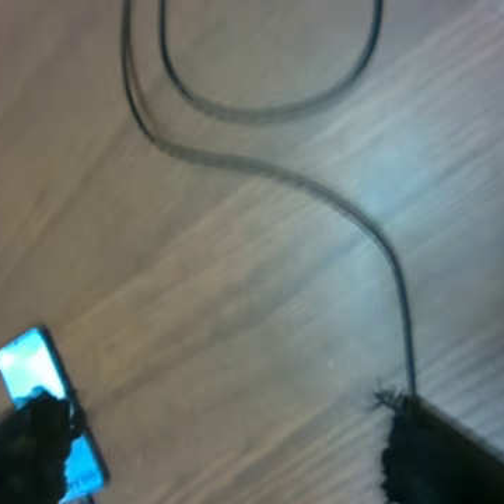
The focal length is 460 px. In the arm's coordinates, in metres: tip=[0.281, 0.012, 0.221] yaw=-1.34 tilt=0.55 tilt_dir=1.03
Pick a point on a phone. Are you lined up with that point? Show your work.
Phone: at (28, 359)
Spot straight below the gripper: (372, 284)
Offset right in the image ≈ -0.316 m
Offset up in the image ≈ -0.090 m
Image right, in the arm's axes = (cos(yaw), sin(yaw)) = (cos(-1.34), sin(-1.34)) = (0.229, -0.973)
Image up, in the arm's axes = (-sin(yaw), cos(yaw)) = (0.973, 0.229)
Move = offset right × image right + offset up × image up = -0.316 × (0.229, -0.973) + (-0.090) × (0.973, 0.229) = (-0.160, 0.287) m
Goal = tip + move = (0.281, 0.012) + (-0.160, 0.287) = (0.121, 0.299) m
Length of the move = √((-0.160)² + 0.287²) = 0.329 m
Lined up (within 0.02 m)? 0.329 ≥ 0.02, so no
